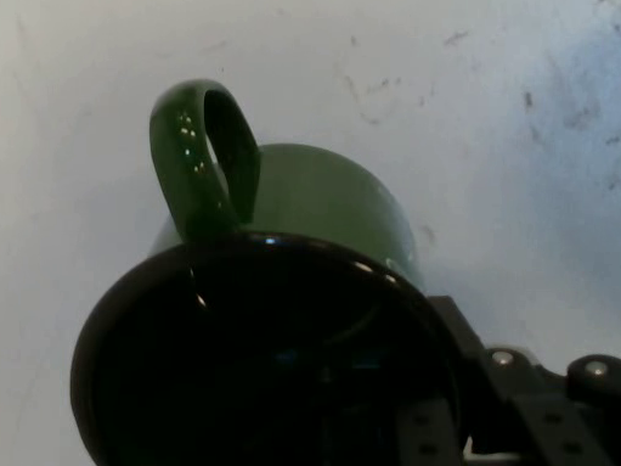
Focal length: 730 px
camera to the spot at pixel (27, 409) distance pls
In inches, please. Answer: 11.0 in.
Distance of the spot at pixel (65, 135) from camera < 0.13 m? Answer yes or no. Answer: No.
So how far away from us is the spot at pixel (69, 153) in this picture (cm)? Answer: 28.0 cm.
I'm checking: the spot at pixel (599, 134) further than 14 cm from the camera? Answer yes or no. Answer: Yes.
